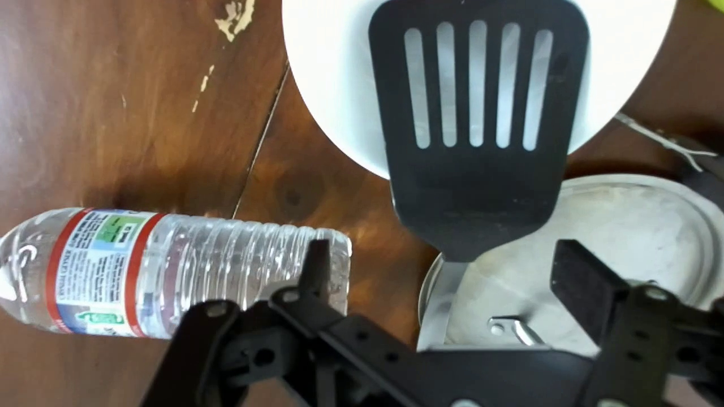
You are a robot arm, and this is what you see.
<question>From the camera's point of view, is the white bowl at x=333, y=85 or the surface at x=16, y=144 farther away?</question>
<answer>surface at x=16, y=144</answer>
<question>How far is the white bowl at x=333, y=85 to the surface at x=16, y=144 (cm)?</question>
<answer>17.5</answer>
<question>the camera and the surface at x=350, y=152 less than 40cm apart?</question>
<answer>Yep.</answer>
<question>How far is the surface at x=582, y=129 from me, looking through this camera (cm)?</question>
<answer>16.9</answer>
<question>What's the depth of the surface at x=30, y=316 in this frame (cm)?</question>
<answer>19.7</answer>
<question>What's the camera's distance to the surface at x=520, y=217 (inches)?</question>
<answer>6.6</answer>
